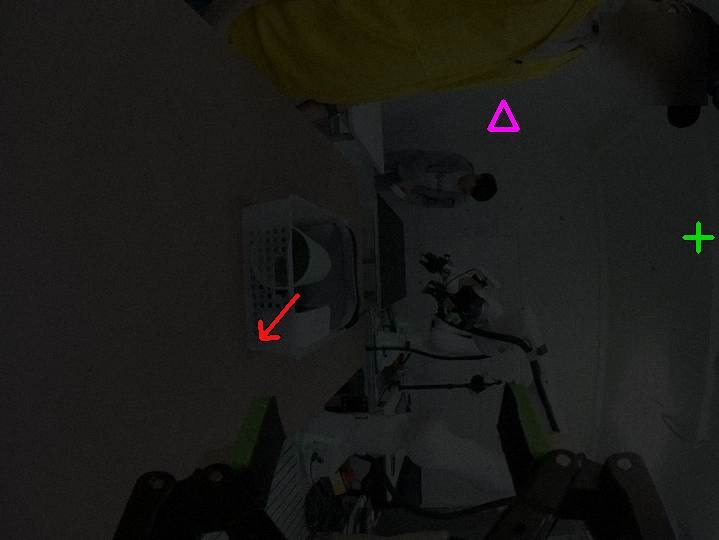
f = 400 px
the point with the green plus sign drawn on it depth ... 6.5 ft.
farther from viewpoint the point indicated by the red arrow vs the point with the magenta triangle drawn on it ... The point with the magenta triangle drawn on it.
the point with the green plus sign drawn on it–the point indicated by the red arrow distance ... 8.9 ft.
